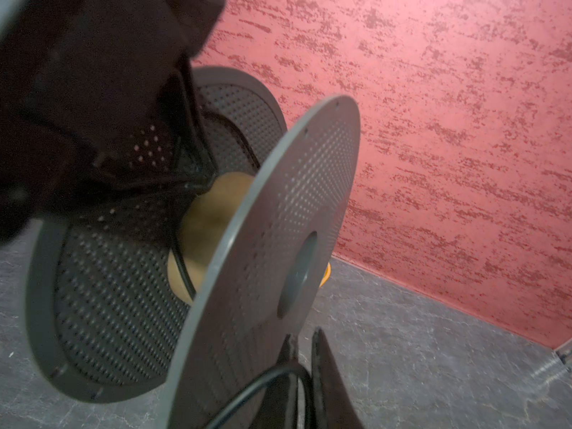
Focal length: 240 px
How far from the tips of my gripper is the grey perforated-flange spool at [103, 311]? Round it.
9 cm

